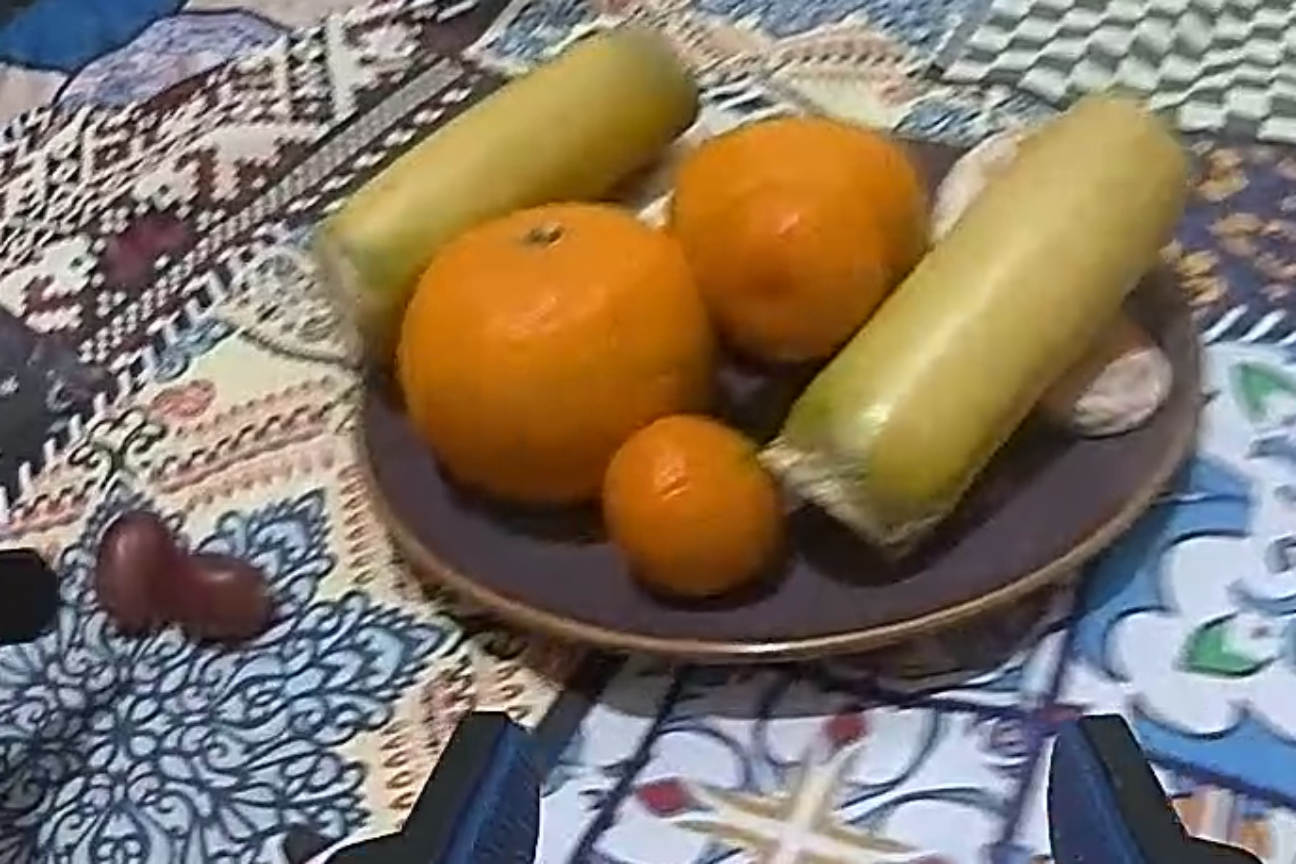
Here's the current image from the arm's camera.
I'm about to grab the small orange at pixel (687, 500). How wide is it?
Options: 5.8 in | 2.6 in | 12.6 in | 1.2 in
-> 1.2 in
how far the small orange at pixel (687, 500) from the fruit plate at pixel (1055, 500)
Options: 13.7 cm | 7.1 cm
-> 7.1 cm
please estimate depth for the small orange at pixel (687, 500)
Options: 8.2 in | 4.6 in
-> 8.2 in
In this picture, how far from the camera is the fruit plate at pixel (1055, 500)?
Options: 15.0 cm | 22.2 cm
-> 22.2 cm
